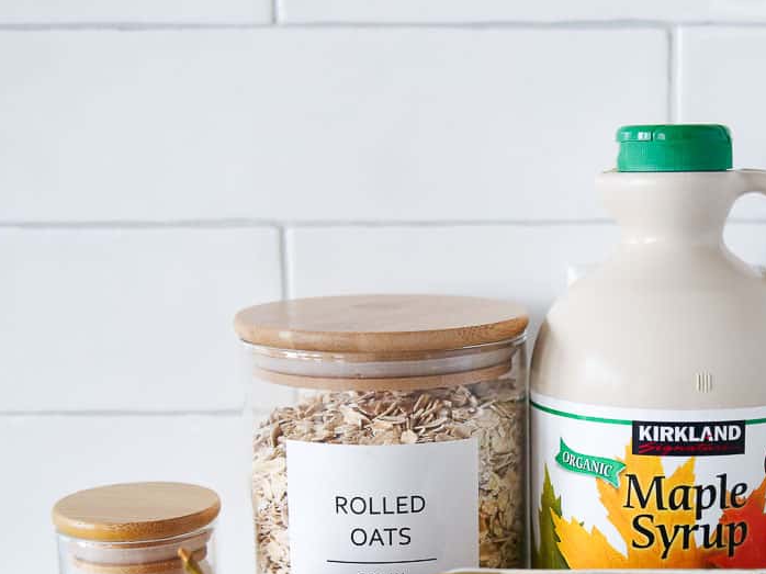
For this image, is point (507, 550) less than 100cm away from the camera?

yes

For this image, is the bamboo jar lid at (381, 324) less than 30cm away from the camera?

no

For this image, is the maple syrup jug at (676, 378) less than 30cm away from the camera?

no

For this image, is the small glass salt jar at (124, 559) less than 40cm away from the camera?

no

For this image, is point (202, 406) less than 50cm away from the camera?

no

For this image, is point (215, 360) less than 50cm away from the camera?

no

